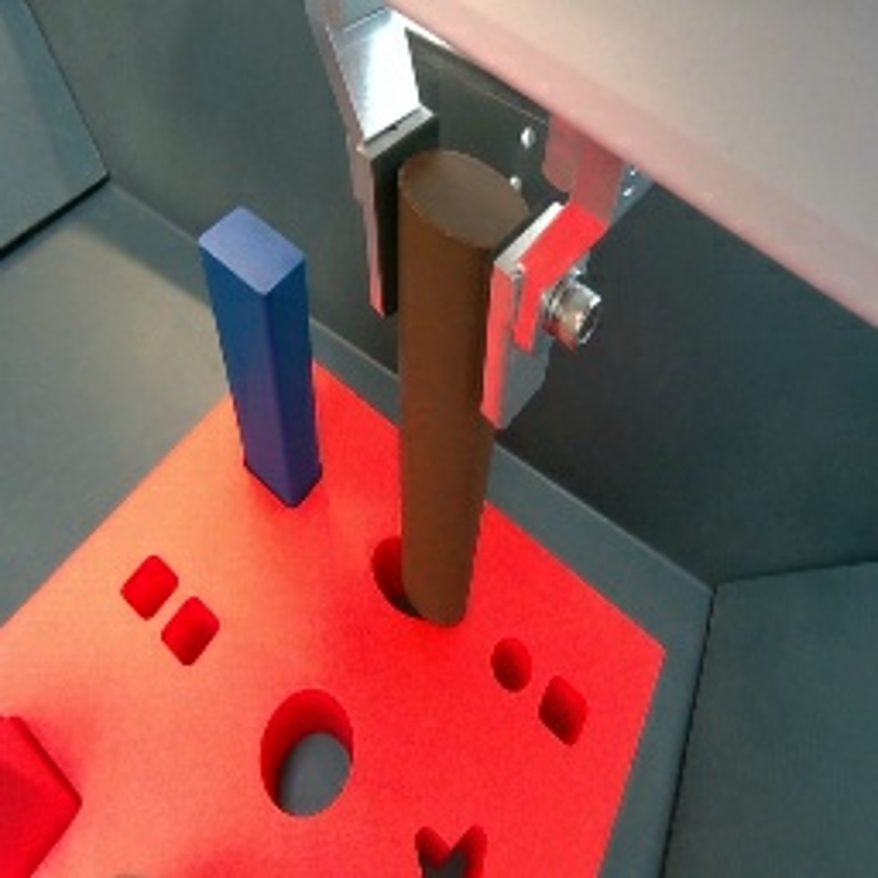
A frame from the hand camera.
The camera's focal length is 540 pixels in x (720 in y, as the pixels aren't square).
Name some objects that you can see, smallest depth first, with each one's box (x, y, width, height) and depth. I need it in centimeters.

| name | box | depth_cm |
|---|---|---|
| blue rectangular block | [199, 209, 123, 295] | 17.6 |
| red board with holes | [0, 370, 662, 508] | 23.9 |

